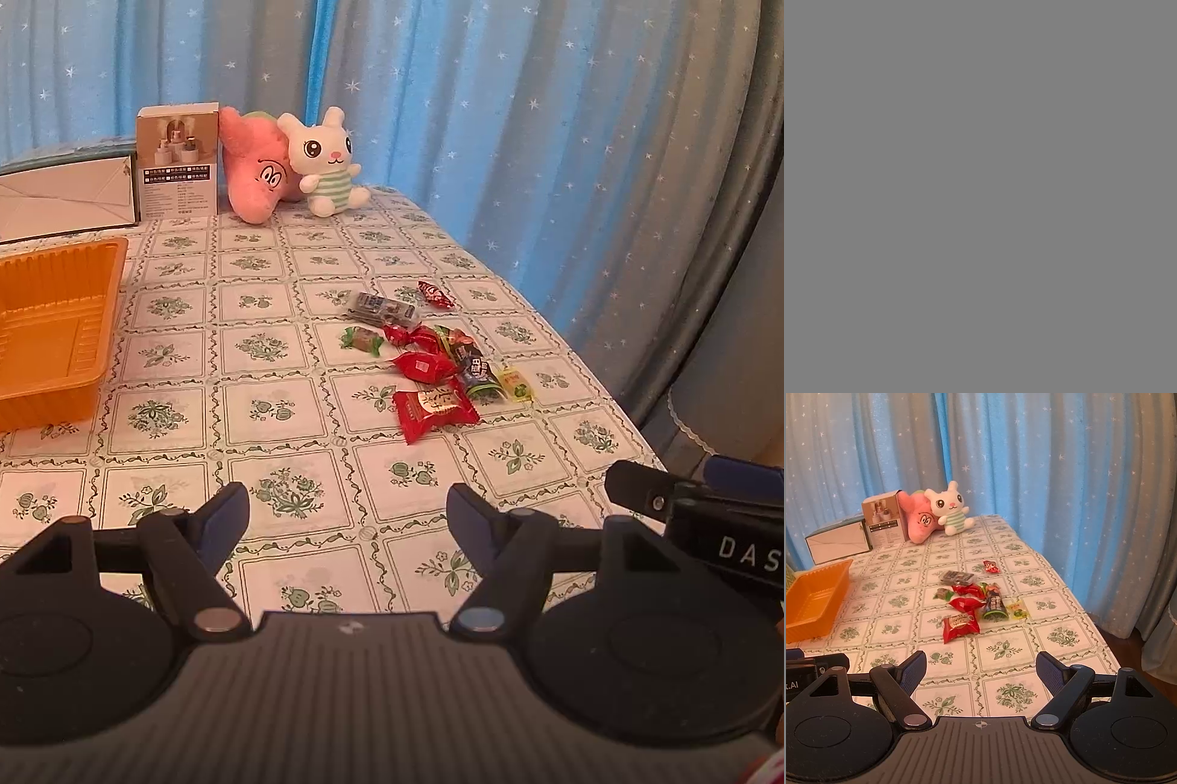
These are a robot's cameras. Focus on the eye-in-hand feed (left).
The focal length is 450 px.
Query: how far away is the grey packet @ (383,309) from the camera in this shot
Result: approx. 19.4 inches
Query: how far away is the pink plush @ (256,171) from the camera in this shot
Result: approx. 25.4 inches
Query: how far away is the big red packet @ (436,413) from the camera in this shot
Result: approx. 14.9 inches
